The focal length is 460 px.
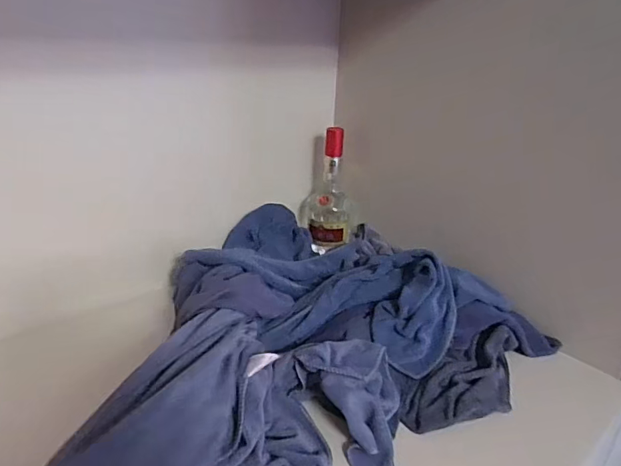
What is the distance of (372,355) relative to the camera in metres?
0.546

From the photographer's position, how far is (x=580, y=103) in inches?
25.65

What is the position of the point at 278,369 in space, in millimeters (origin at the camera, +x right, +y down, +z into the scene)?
(-38, 157, 526)

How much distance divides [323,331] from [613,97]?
49.5 centimetres

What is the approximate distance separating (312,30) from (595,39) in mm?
446

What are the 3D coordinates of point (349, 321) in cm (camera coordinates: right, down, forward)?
(5.3, 12.2, 62.7)

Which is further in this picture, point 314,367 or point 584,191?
point 584,191

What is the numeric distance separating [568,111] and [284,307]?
50.3 cm

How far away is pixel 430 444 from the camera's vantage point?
2.134 feet

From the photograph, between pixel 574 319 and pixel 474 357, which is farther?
pixel 574 319

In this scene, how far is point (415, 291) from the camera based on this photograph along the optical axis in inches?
24.09

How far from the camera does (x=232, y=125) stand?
883 mm

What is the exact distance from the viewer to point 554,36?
0.670 m

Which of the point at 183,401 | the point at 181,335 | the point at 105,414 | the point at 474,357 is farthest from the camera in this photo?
the point at 474,357

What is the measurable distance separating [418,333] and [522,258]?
0.302 metres

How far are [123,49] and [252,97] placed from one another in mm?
239

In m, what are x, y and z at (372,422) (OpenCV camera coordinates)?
(0.066, 0.204, 0.494)

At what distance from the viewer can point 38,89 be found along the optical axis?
74.2cm

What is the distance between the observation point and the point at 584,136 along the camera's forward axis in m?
0.652

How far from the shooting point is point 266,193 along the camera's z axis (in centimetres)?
91.2

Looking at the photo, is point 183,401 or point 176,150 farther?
point 176,150

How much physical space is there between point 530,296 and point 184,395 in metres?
0.621

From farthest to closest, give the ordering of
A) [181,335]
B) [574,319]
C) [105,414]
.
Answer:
1. [574,319]
2. [181,335]
3. [105,414]
